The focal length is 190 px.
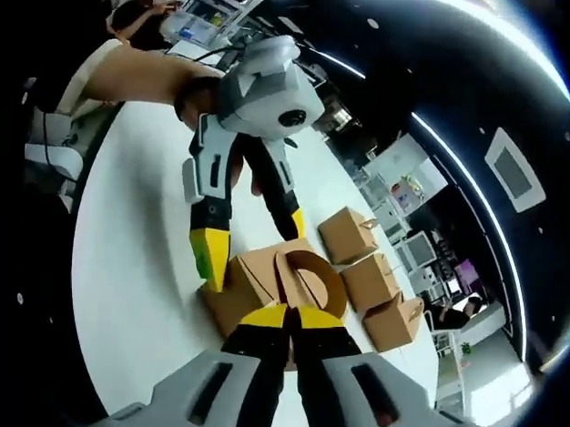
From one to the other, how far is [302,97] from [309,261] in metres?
0.128

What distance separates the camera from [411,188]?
11.006 feet

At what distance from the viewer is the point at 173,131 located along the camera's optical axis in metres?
0.269

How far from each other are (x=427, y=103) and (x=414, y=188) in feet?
5.923

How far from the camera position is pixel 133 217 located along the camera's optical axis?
154 mm

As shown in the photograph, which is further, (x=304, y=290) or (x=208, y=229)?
(x=304, y=290)

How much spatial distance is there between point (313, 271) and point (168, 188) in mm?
195

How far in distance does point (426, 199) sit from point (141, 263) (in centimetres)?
432.6

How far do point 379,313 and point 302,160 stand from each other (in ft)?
1.743

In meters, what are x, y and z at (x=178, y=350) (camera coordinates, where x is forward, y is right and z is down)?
(0.114, -0.093, 0.117)

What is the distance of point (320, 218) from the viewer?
1.544ft

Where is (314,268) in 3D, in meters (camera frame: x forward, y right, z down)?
(0.155, 0.025, 0.046)

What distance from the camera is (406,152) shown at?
441.2 cm

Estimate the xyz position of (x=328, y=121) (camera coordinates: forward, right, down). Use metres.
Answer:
(4.815, 1.185, -2.566)

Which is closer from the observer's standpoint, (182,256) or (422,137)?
(182,256)

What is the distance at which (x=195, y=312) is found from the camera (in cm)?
15.0

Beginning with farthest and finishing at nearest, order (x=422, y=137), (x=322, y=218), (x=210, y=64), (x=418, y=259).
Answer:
(x=422, y=137)
(x=418, y=259)
(x=210, y=64)
(x=322, y=218)

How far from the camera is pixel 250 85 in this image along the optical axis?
0.378 feet

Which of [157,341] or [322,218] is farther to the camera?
[322,218]

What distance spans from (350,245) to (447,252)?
16.749 feet

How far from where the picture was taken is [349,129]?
185.05 inches

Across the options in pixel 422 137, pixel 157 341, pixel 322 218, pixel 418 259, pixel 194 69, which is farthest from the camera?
pixel 422 137

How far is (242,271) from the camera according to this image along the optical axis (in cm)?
12.6
